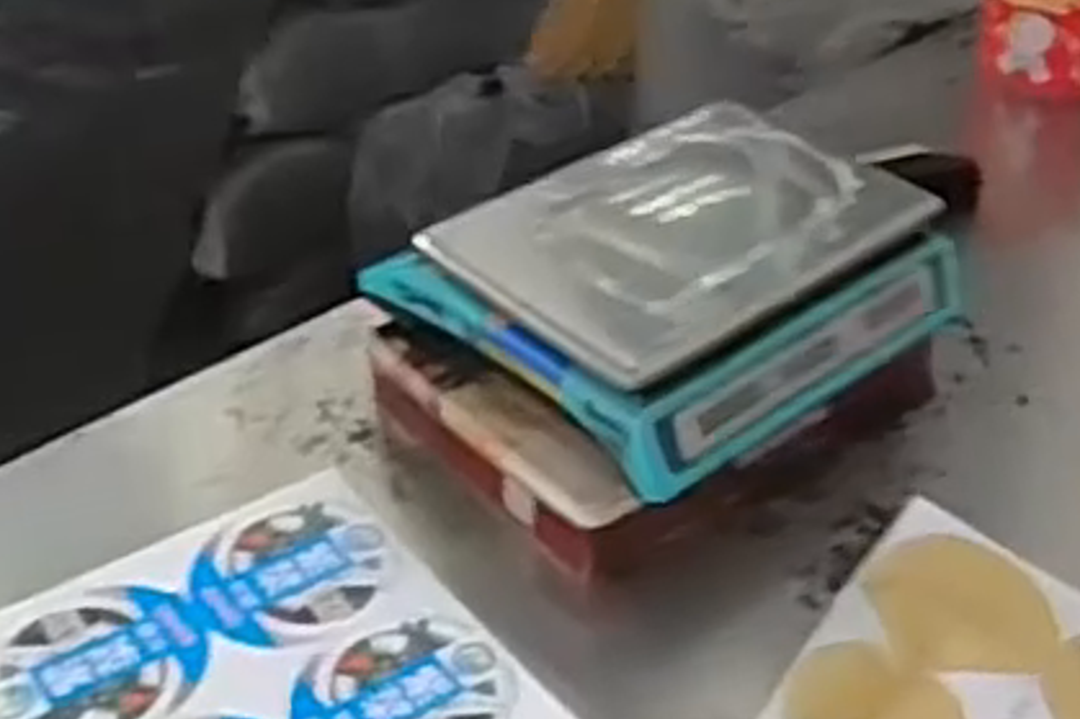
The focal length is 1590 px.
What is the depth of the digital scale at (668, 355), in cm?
119.3
